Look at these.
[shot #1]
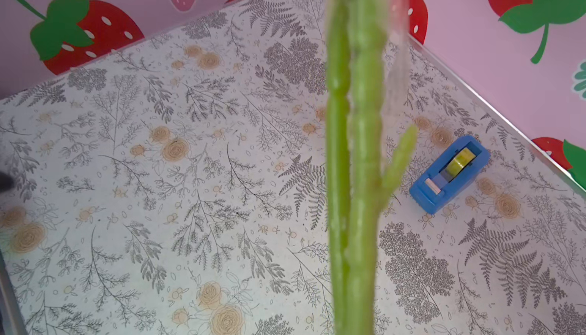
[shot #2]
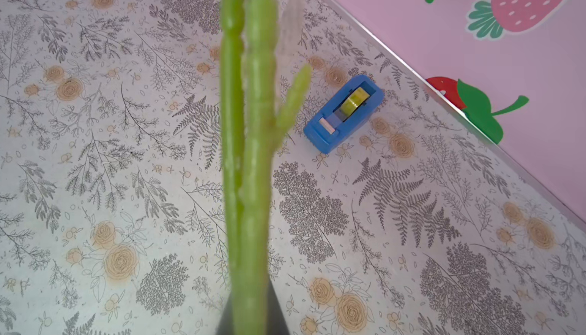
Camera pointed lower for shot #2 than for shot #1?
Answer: yes
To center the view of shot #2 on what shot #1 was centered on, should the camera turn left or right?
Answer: left
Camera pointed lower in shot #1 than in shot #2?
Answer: no
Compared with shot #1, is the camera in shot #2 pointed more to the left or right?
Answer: right
